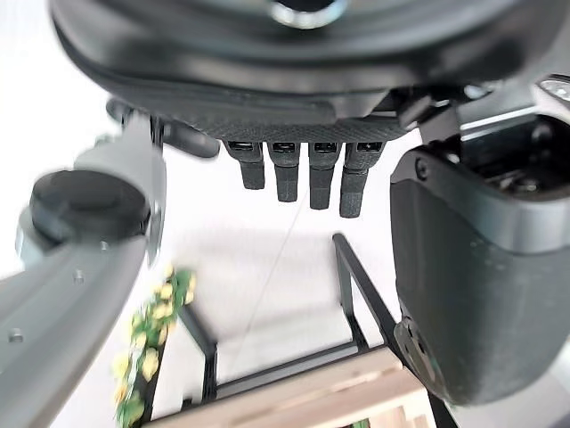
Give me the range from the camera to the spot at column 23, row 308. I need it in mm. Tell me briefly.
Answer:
146 millimeters.
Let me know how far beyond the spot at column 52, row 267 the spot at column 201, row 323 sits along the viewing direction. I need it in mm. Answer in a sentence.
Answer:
My estimate is 594 millimeters.
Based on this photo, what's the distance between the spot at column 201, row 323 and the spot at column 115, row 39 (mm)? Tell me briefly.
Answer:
Approximately 827 millimeters.
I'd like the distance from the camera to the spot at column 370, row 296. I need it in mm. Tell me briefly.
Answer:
Close to 599 millimeters.
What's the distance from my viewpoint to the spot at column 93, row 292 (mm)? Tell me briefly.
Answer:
Somewhere near 172 millimeters.
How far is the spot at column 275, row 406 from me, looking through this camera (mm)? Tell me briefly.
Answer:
About 386 millimeters from the camera.
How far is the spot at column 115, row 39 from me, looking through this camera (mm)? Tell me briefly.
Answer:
Depth: 42 millimeters.
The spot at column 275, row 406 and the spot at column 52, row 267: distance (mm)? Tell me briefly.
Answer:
Around 341 millimeters, point to point.
